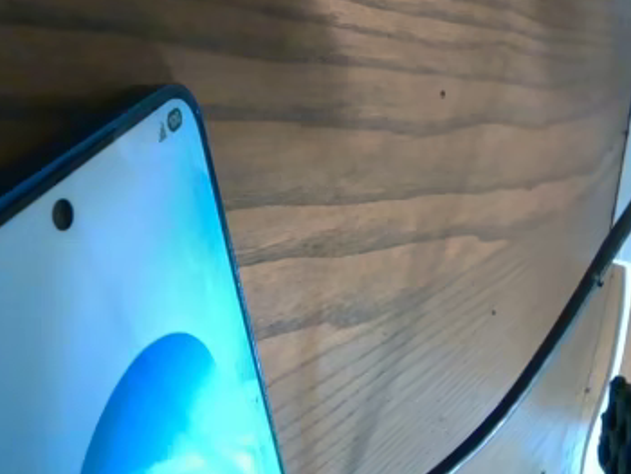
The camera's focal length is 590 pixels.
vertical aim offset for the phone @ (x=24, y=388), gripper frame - Up by 18 millimetres.
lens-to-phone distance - 75 millimetres.
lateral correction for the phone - Left by 43 millimetres.
